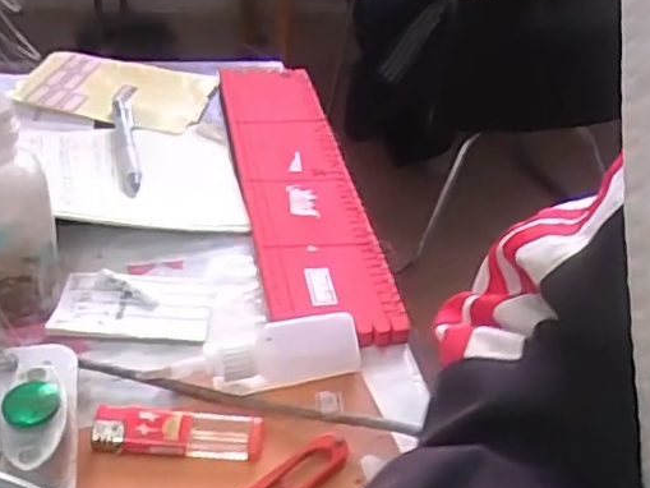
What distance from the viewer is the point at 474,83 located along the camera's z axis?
1.260 m

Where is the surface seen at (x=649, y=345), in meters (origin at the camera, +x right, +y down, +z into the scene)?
(0.098, 0.031, 0.227)

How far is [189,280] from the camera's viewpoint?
488mm

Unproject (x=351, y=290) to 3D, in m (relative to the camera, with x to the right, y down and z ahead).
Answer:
(0.017, 0.029, 0.481)

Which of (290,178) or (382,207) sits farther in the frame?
(382,207)

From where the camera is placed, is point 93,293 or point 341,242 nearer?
point 93,293

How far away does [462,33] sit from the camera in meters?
1.177

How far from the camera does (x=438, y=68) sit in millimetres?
1224

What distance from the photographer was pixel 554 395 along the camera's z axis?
26.9 cm

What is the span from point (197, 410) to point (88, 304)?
0.106 m

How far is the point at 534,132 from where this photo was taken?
1.345 meters

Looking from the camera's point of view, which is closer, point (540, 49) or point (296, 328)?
point (296, 328)

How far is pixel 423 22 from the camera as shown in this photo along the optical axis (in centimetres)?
117.0

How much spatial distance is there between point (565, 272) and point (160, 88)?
18.96 inches

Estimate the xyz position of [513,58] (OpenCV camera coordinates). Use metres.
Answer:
(0.309, -0.304, 1.233)

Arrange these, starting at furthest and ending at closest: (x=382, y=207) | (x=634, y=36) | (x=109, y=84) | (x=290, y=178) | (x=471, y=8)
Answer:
(x=382, y=207)
(x=471, y=8)
(x=109, y=84)
(x=290, y=178)
(x=634, y=36)

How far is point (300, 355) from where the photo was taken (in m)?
0.427

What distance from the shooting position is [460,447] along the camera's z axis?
257 mm

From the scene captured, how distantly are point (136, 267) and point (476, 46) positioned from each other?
0.871 metres

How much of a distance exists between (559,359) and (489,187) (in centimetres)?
120.2

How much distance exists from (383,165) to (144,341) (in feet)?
4.209

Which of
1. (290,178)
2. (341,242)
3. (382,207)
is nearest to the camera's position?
(341,242)

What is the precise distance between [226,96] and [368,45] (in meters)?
0.649
